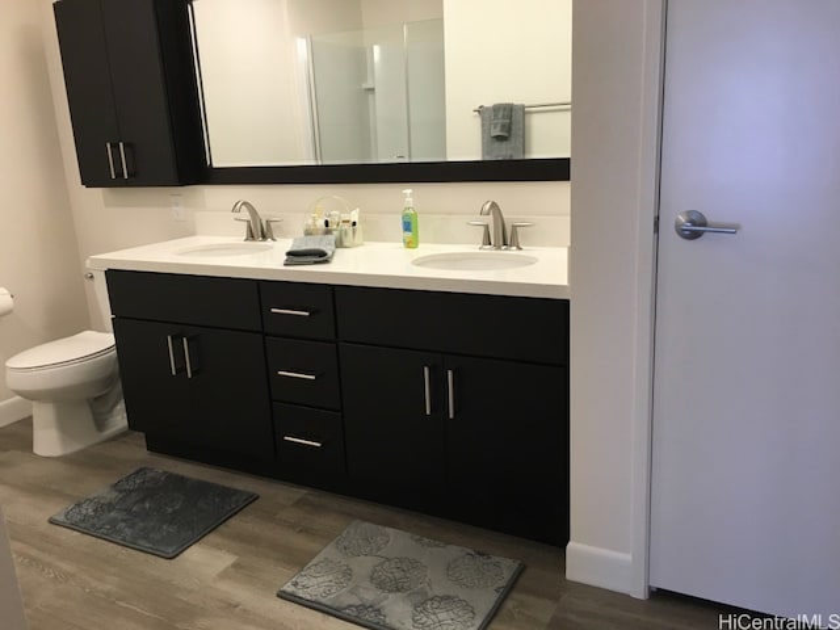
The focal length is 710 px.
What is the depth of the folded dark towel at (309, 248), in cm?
239.3
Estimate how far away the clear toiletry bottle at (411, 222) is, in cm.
253.5
